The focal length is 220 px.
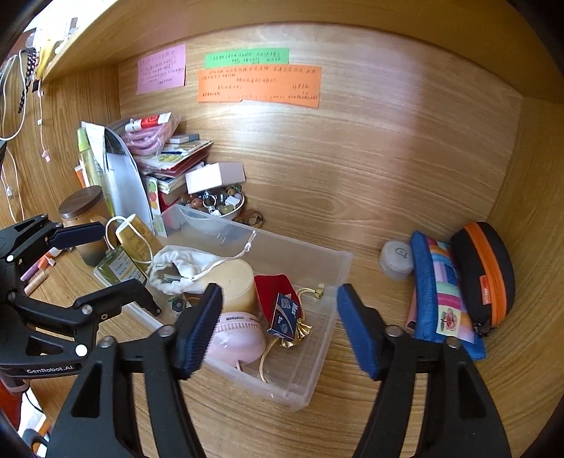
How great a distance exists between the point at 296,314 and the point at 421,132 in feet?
0.938

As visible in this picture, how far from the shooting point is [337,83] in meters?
0.233

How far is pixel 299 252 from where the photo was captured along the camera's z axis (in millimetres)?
251

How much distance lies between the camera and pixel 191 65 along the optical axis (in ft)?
0.882

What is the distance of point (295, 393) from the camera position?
0.384 ft

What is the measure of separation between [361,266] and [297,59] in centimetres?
32.3

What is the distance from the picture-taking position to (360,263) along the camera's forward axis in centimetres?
32.8

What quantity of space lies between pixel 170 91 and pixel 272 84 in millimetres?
210

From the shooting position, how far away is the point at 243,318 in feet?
0.583

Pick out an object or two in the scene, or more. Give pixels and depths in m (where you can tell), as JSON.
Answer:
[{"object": "red pouch", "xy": [273, 285], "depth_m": 0.232}, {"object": "clear plastic bin", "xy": [317, 352]}, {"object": "small white tub", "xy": [397, 259], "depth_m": 0.298}, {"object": "black-orange case", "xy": [483, 271]}, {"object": "small blue box", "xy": [286, 314], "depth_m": 0.208}, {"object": "white drawstring pouch", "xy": [180, 264], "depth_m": 0.205}]

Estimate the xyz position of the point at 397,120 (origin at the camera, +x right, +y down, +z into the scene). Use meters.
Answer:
(0.161, -0.154, 0.233)

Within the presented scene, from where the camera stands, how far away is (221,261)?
220mm

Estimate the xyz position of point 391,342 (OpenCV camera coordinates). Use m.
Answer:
(0.042, 0.040, 0.065)

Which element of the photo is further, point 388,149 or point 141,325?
point 388,149

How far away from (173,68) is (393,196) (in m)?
0.442

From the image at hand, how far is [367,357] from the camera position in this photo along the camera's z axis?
2.59 inches

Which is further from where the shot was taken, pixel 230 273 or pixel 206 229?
pixel 206 229

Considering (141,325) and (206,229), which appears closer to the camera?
(141,325)
